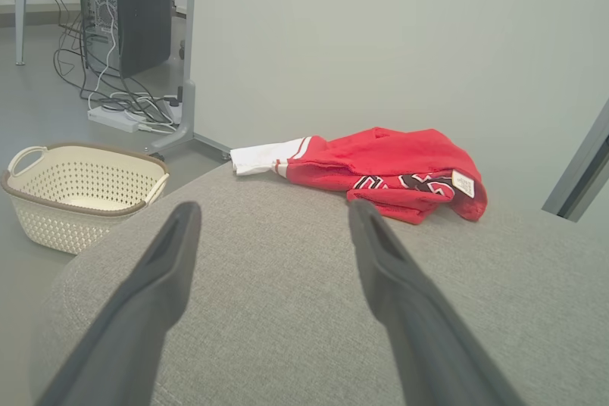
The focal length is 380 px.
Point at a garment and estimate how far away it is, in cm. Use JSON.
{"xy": [395, 173], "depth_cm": 42.5}
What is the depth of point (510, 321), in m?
0.298
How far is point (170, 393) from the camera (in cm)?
23.5
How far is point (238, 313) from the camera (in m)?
0.284
